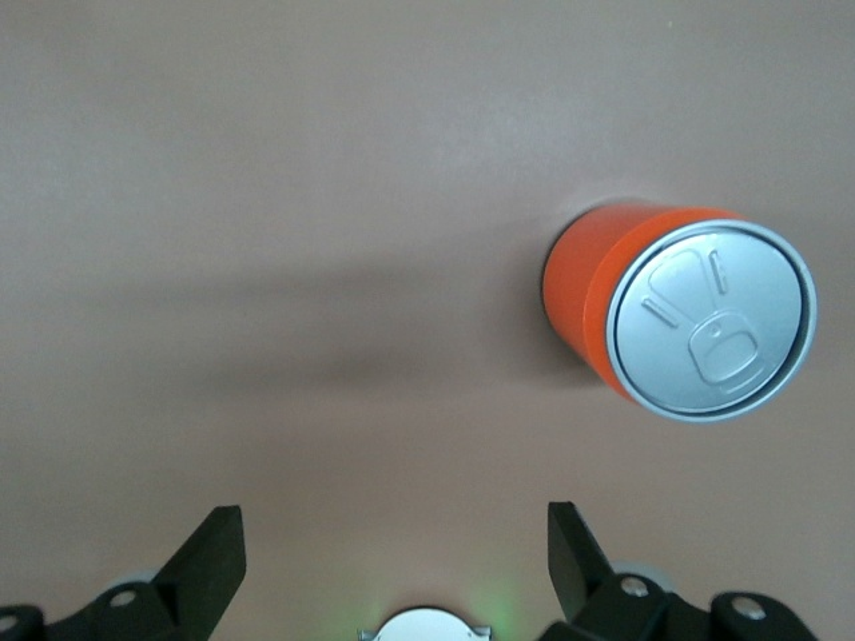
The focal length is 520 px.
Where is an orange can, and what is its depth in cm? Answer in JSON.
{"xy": [687, 303], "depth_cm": 39.9}
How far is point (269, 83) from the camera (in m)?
0.556
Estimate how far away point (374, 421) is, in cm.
65.0
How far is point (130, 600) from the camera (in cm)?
10.4
